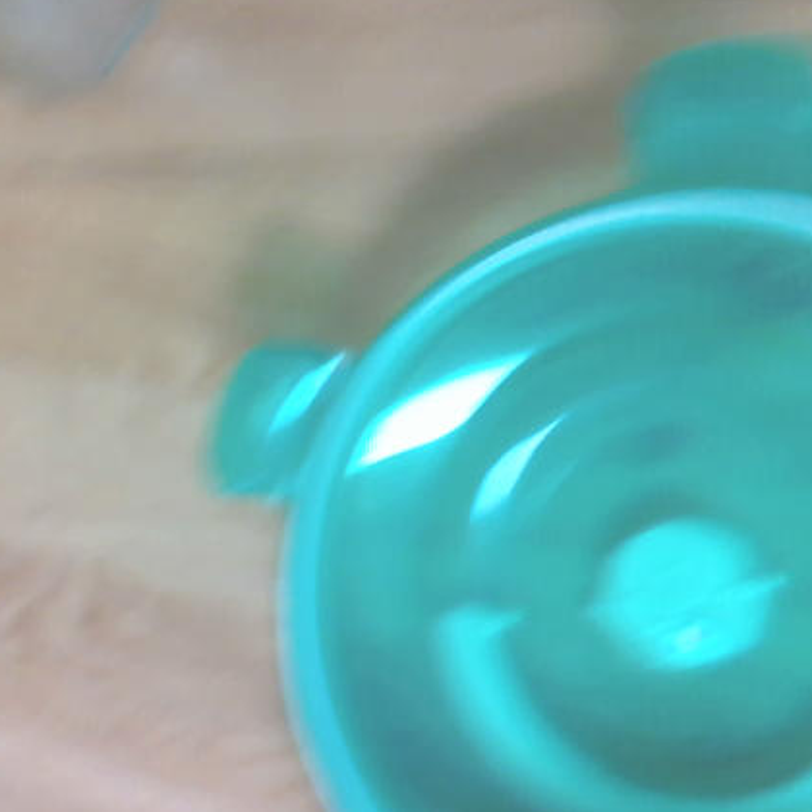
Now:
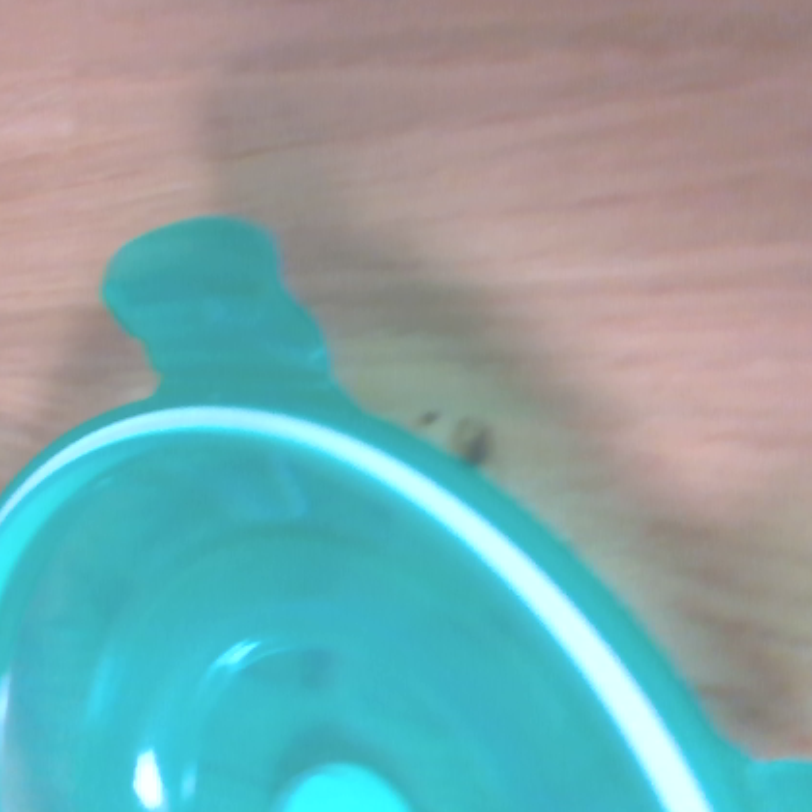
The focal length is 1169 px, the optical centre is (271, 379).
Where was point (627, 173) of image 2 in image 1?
out of view
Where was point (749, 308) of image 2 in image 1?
out of view
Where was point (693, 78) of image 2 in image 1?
out of view
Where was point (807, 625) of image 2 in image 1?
out of view
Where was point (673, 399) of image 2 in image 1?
out of view
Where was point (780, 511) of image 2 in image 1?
out of view
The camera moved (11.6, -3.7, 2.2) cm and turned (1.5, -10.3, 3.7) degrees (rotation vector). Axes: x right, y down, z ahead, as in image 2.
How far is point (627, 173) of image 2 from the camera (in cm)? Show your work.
Same point in image 1: out of view, so can't triangulate
Depth by eye: about 15.6 cm
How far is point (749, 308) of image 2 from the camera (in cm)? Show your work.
Same point in image 1: out of view, so can't triangulate
Depth by eye: about 14.7 cm
